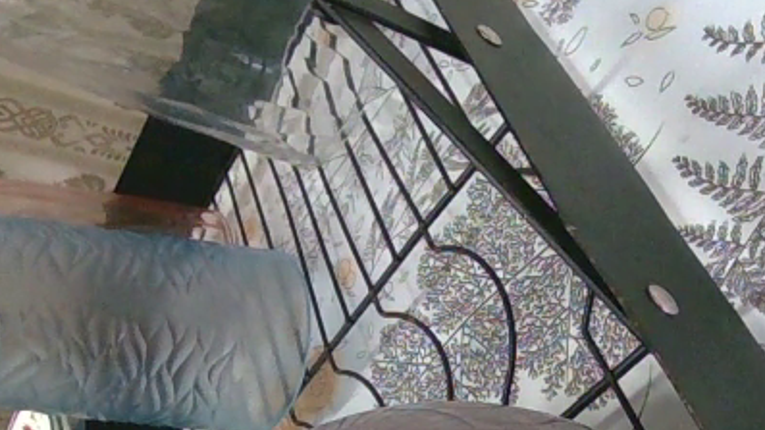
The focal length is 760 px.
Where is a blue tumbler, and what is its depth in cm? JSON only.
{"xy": [6, 311], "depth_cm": 24.8}
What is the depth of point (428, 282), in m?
0.298
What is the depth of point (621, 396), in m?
0.222
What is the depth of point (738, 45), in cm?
20.8
